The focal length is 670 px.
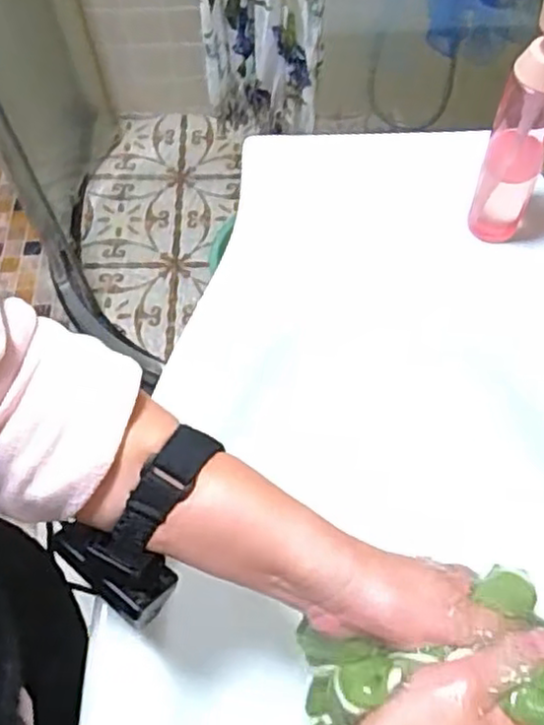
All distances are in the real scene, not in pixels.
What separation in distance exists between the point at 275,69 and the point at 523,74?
30.0 cm

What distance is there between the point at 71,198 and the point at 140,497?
1.534 metres

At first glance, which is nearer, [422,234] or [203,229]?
[422,234]

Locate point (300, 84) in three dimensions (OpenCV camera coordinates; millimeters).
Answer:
(30, -302, 710)

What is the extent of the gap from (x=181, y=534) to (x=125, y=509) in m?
0.032

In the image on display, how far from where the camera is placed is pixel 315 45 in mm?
671

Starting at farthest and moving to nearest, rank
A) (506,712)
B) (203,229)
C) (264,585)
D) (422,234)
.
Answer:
(203,229), (422,234), (264,585), (506,712)

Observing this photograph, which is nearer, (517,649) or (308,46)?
(517,649)

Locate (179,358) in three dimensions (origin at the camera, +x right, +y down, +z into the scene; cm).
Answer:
(-8.8, -0.5, 65.5)

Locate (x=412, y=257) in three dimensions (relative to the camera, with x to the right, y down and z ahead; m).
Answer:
(0.141, -0.106, 0.659)

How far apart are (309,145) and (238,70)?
0.349ft

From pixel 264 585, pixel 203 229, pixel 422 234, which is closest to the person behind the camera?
pixel 264 585

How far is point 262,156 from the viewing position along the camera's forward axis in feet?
2.270

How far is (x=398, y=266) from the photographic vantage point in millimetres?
661

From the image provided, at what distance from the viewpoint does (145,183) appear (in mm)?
1893

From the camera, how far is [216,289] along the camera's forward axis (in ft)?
2.183

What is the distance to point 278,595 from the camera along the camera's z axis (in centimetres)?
37.5

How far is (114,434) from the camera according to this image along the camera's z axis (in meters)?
0.349

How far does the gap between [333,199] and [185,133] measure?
1.470 m

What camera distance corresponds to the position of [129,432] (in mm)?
352

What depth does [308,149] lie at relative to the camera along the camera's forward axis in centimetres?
69.6

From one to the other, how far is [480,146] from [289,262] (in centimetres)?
23.7
